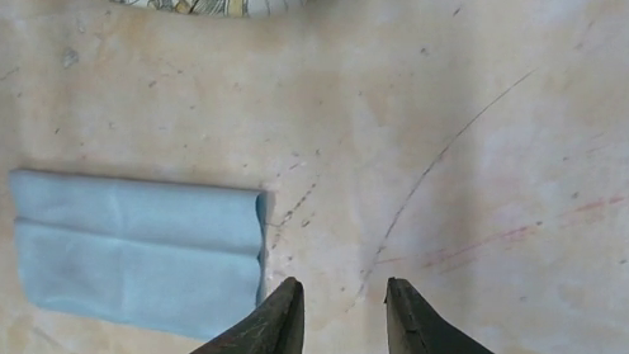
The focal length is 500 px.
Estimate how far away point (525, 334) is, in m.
0.175
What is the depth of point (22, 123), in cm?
23.8
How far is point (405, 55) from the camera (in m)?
0.179
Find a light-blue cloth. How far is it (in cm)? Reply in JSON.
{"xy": [147, 254], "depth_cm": 22.1}
